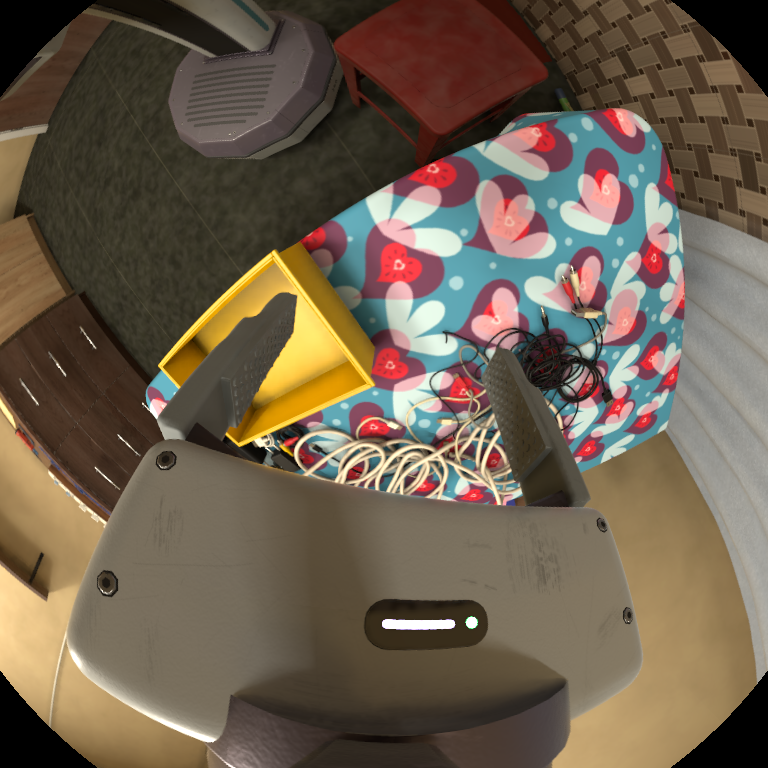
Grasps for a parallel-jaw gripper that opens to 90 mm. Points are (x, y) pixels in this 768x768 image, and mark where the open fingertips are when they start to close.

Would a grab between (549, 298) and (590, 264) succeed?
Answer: Yes

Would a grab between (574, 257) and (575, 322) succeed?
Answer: Yes

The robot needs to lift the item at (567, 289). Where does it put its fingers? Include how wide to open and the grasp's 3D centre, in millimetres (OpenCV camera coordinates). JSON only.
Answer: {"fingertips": [[566, 260], [589, 321]], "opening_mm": 86, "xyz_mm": [221, -103, 263]}

